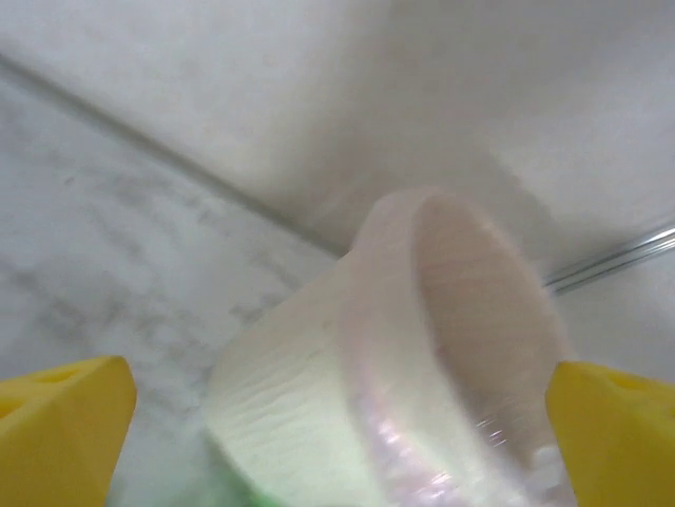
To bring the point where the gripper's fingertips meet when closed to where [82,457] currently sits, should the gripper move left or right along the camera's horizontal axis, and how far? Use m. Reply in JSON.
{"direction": "left", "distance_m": 0.050}

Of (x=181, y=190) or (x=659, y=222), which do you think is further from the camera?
(x=659, y=222)

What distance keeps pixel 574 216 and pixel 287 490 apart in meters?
0.613

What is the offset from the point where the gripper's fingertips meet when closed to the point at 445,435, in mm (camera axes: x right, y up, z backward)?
(60, -73, -133)

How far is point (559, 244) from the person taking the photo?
0.754 metres

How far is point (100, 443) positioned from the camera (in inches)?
3.31

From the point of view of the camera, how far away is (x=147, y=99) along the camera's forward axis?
0.511 metres

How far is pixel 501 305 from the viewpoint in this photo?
453 millimetres

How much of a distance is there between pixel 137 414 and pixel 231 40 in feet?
1.304

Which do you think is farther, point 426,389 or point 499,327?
point 499,327

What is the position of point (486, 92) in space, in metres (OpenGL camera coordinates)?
(0.183, 0.194, -0.500)

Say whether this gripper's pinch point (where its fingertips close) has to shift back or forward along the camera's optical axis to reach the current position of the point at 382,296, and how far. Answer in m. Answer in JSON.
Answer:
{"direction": "forward", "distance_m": 0.170}

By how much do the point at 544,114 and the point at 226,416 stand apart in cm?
51.7

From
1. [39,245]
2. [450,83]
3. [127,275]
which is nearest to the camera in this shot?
[39,245]

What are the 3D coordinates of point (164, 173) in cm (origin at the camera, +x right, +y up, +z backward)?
(-22.5, 10.2, -53.8)

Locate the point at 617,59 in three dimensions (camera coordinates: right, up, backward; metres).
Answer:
(0.319, 0.218, -0.464)

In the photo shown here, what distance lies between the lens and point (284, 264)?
0.619m

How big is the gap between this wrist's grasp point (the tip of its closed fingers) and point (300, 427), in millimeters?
247

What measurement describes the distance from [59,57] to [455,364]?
0.575 metres

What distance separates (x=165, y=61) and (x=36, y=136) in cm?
16.1

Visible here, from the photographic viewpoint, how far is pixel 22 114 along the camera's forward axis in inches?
17.41

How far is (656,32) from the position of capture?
0.439 metres

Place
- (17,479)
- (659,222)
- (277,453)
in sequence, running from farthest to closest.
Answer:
(659,222), (277,453), (17,479)

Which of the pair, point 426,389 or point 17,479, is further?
point 426,389

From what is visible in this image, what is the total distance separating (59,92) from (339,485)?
52.5cm

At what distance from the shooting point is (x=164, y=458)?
1.268 ft

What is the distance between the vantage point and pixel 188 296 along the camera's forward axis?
1.583 feet
